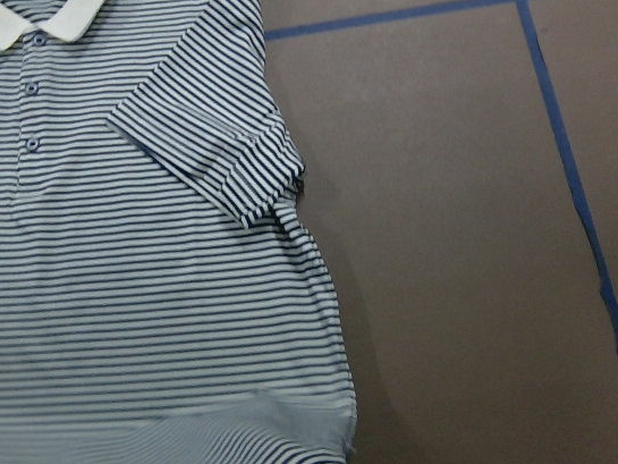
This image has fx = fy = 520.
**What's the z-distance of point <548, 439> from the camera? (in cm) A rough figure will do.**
35 cm

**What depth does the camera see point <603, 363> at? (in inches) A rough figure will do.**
14 in

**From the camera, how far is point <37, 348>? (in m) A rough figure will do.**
0.37 m

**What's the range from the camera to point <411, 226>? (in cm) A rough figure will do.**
40 cm

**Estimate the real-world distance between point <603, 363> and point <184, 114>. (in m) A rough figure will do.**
0.36 m

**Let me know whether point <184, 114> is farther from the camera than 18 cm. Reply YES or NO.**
YES

